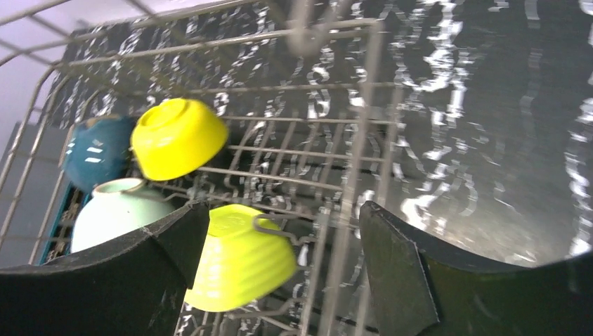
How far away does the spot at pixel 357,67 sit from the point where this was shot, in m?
0.373 m, roughly.

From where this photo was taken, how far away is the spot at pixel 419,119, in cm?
Its depth is about 32.3 cm.

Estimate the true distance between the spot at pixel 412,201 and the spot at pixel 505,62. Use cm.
About 16.5 cm.

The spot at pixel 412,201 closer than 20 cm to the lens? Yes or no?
No.

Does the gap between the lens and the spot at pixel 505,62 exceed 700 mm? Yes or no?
No.

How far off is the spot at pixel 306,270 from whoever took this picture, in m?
Roughly 0.335 m.

